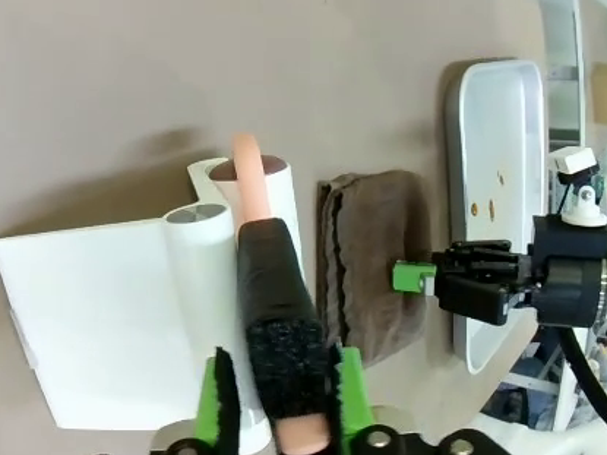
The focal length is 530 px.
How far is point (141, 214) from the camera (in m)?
0.27
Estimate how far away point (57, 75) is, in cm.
22.1
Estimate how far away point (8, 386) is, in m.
0.23
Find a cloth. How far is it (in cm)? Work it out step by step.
Position in the image: (372, 214)
Opposite edges: (370, 363), (375, 175)
Span in the image = √((375 − 370)² + (363 − 175)²) = 188 px
True span ≈ 15.8 cm
Depth = focal length × true span / span in the image = 530 × 15.8 / 188 = 44.5 cm
